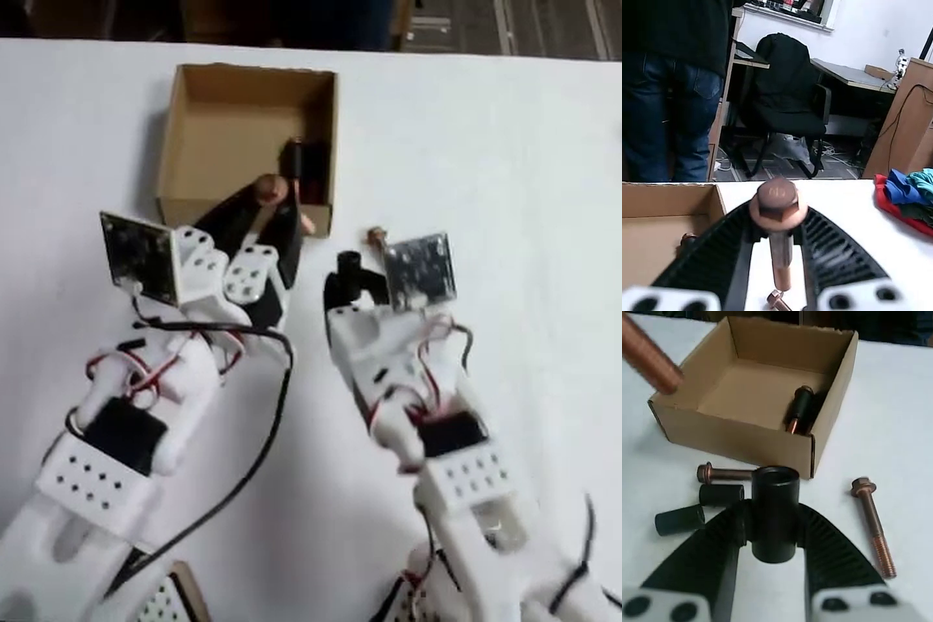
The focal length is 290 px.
### What is the depth value of the surface at (x=628, y=221) in m?
0.41 meters

### How far is the surface at (x=712, y=142) from where the picture was taken in m?
1.46 meters

### distance from camera to the surface at (x=794, y=65) in m?
1.97 meters

### Work out which of the surface at (x=843, y=78) and the surface at (x=734, y=117) is closer to the camera.
the surface at (x=843, y=78)

### Would you say the surface at (x=820, y=206) sits under 0.23 meters away from the camera? (yes/no)
no

### I want to know how far the surface at (x=677, y=248) is from the camera. Report lengths in m.
0.39 meters

